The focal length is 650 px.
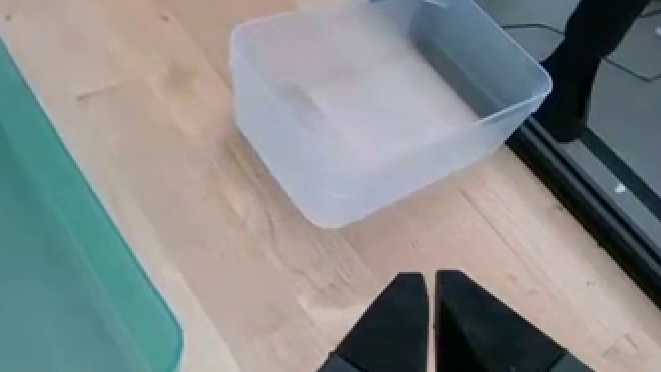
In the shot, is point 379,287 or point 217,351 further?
point 379,287

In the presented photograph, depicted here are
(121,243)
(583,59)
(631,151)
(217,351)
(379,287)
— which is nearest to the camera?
(121,243)

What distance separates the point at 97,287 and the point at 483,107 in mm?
286

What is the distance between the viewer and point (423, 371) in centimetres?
7.0

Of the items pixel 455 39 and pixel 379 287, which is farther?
pixel 455 39

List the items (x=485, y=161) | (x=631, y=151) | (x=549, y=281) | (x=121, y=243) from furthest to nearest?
(x=631, y=151) → (x=485, y=161) → (x=549, y=281) → (x=121, y=243)

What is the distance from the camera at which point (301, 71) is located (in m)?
0.44

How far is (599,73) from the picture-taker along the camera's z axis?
2.02 metres

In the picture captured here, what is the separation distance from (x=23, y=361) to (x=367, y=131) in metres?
0.25

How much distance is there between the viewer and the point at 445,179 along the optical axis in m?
0.44

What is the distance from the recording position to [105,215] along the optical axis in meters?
0.30

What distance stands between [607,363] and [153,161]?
0.30 meters

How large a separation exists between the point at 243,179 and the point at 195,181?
29mm

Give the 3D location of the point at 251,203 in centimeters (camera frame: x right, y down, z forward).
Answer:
(-4.7, 1.0, 39.6)

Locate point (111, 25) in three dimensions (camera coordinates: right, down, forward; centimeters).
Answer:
(-15.2, -11.3, 45.9)

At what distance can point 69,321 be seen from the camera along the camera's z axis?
0.33 metres

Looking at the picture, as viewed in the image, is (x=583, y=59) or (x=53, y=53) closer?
(x=53, y=53)

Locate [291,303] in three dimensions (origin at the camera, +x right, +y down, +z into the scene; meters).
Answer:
(-0.021, 0.065, 0.361)

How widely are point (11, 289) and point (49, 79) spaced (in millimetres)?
149

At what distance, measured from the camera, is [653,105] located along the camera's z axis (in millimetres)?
1971

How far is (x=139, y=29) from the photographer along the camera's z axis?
462 millimetres

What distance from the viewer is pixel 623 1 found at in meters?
1.48

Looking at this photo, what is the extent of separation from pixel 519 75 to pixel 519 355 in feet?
1.29
